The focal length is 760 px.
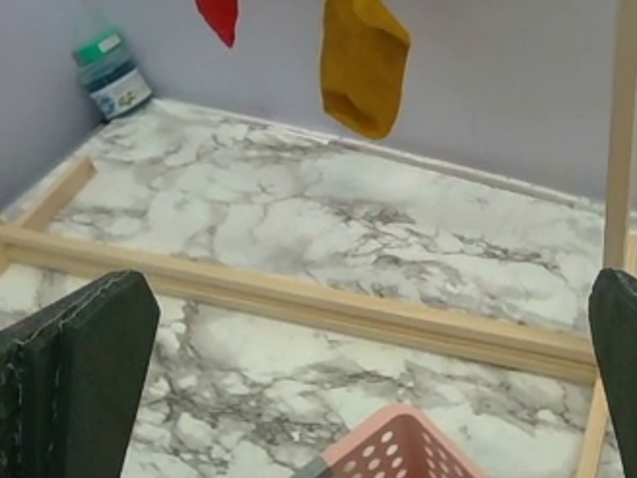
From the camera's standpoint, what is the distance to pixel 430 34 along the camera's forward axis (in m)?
0.653

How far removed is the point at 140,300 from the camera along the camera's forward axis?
0.483 ft

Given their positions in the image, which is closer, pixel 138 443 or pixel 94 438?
pixel 94 438

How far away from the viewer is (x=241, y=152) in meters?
0.854

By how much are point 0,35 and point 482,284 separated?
1.971 ft

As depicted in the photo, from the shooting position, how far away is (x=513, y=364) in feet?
1.902

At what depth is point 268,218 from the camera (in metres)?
0.768

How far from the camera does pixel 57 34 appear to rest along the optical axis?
0.924 m

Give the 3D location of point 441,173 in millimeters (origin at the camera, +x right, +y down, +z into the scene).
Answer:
(125, -66, 759)

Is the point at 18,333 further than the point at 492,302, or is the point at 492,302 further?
the point at 492,302

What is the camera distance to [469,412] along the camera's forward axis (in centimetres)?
56.8

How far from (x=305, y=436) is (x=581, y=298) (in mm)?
248

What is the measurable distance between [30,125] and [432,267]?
1.748ft

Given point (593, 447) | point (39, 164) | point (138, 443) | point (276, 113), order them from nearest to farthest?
1. point (593, 447)
2. point (138, 443)
3. point (276, 113)
4. point (39, 164)

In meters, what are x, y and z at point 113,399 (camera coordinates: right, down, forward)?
(-0.034, 0.027, 0.134)

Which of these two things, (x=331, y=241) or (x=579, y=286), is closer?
(x=579, y=286)

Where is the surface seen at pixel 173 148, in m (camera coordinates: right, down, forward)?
(-0.164, -0.104, 0.887)

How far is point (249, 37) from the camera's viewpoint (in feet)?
2.656

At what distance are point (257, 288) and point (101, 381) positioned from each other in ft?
1.769

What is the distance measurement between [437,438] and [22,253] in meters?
0.498

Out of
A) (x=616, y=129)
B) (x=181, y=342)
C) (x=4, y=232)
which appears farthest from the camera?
(x=4, y=232)

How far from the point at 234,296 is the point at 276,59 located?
0.273 m

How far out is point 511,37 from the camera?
1.988 ft
